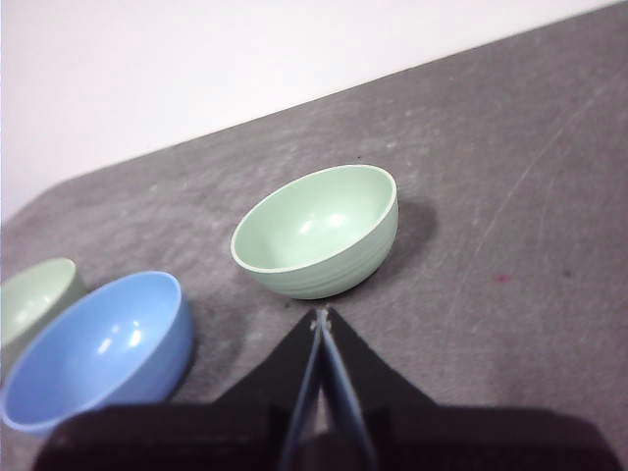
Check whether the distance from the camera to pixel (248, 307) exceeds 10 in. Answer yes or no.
Yes.
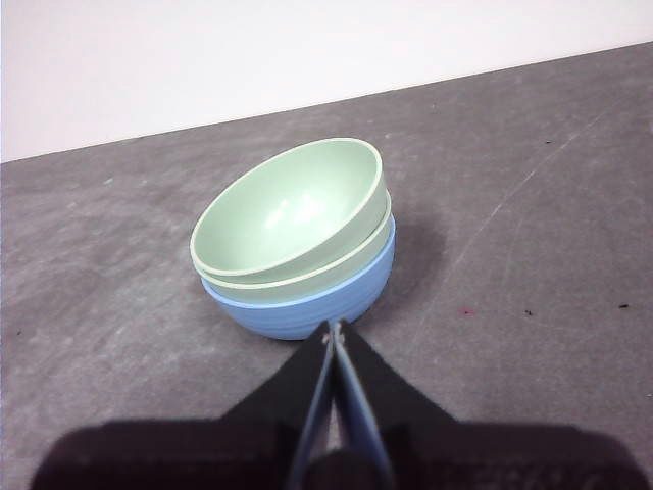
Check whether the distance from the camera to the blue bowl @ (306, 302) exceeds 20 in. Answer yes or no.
No.
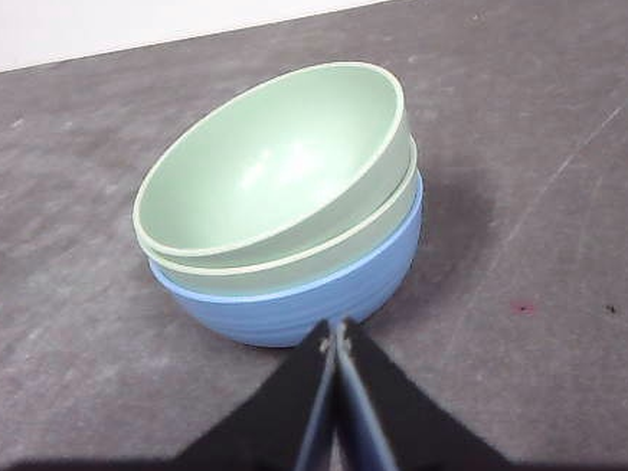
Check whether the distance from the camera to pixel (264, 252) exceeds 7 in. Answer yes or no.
Yes.
